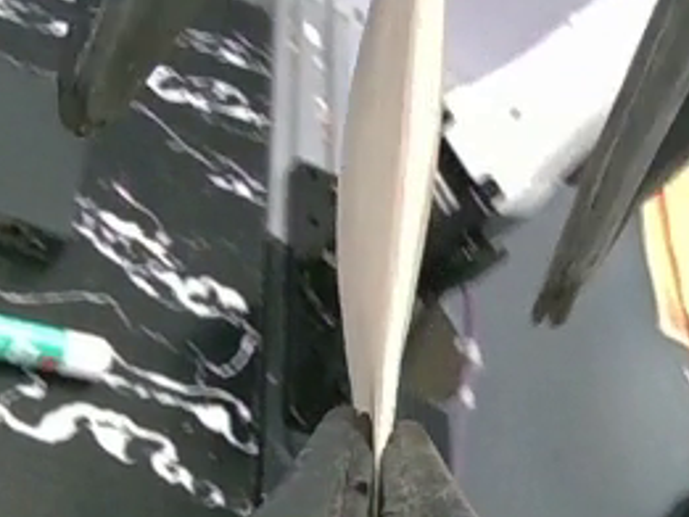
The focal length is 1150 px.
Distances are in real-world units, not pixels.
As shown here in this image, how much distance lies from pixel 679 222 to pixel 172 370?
0.574 meters

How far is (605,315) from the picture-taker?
2.860 feet

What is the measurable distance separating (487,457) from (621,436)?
14.3cm

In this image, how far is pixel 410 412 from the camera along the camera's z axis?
2.239 ft

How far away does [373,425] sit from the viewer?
0.426 ft

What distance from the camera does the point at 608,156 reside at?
156mm

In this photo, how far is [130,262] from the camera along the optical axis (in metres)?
0.622

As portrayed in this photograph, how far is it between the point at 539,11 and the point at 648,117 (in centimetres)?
77.4

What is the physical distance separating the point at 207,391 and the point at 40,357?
98 mm

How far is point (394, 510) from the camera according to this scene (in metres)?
0.105

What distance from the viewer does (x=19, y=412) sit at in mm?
530

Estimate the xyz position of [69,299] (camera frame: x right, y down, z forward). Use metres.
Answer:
(-0.138, 0.021, 0.585)

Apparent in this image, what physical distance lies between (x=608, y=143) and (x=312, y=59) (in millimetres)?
687

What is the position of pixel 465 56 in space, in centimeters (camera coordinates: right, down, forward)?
(10.0, -16.4, 93.1)

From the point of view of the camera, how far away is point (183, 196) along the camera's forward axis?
0.676 meters

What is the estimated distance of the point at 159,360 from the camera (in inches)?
23.43

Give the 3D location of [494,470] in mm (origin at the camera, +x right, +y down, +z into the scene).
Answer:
(94, 131, 700)
